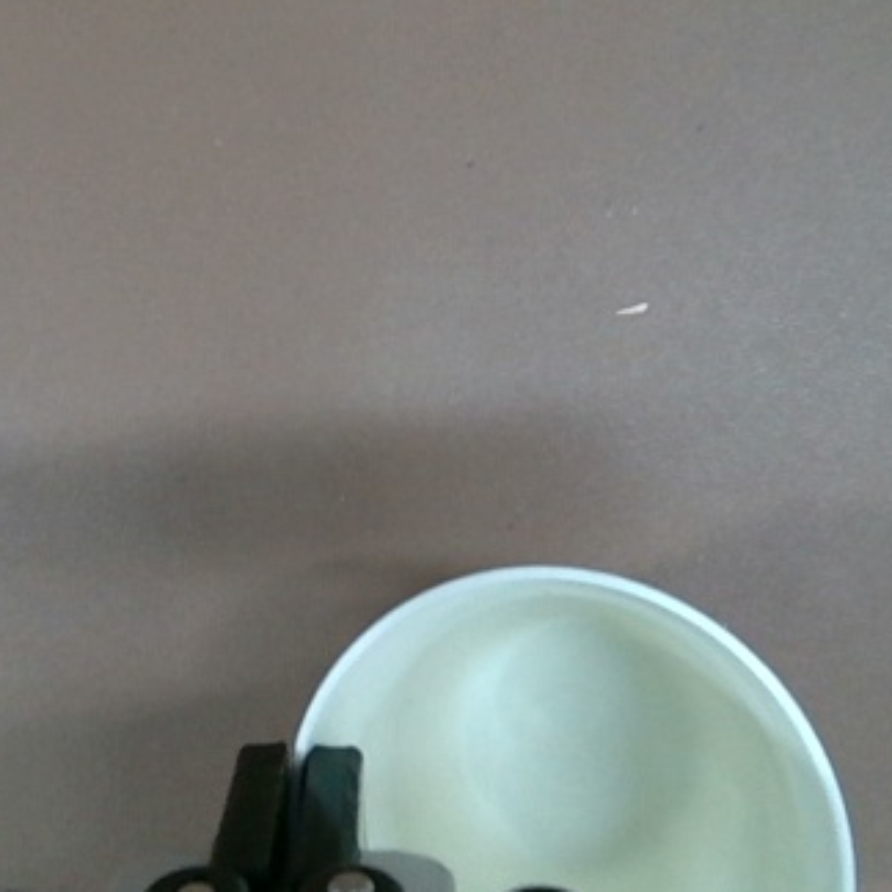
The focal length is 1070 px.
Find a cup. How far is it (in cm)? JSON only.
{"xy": [565, 730], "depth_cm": 21.5}
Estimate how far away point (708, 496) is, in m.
0.220
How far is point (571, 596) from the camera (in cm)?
19.0
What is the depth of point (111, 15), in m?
0.242
